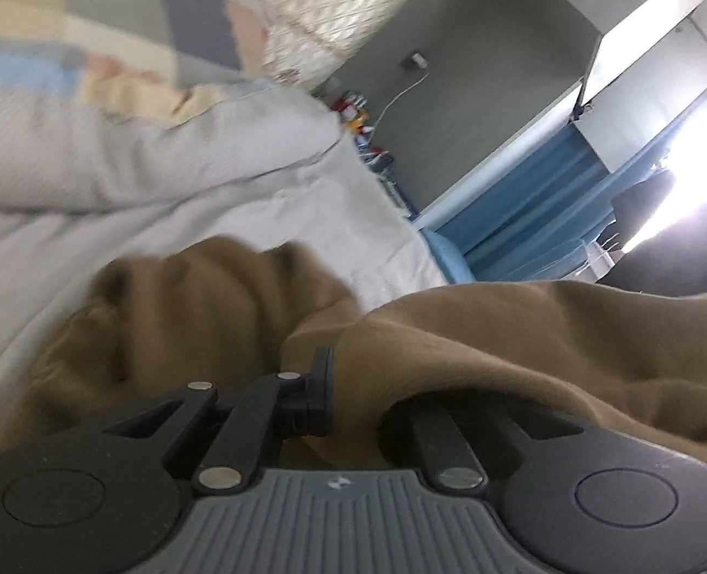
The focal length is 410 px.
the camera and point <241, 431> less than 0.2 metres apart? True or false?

True.

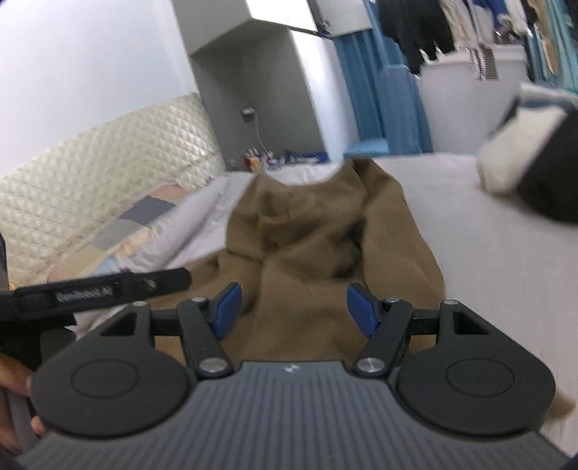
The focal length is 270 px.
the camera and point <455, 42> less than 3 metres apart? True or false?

True.

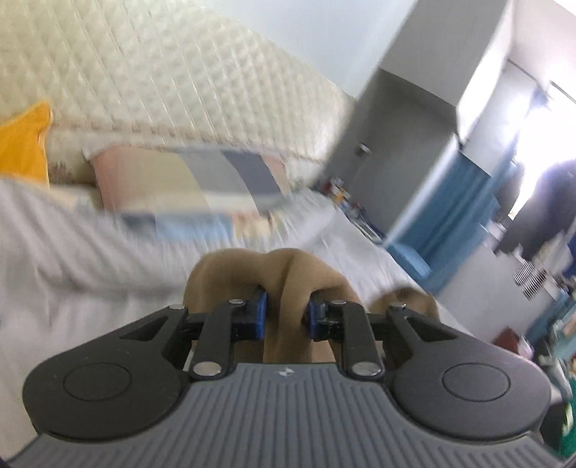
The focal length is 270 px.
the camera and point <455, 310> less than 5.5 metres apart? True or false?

True.

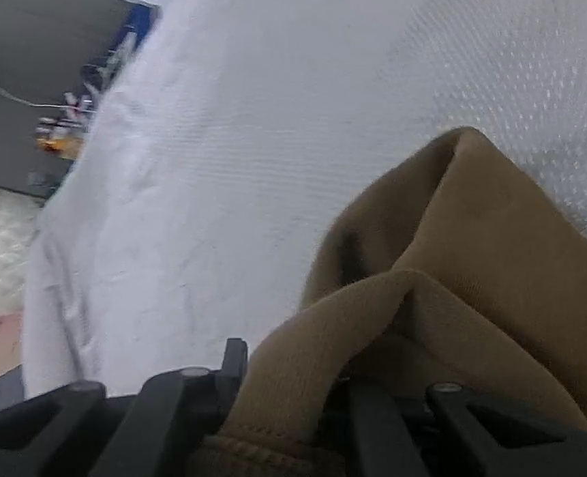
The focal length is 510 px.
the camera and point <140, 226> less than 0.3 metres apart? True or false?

False.

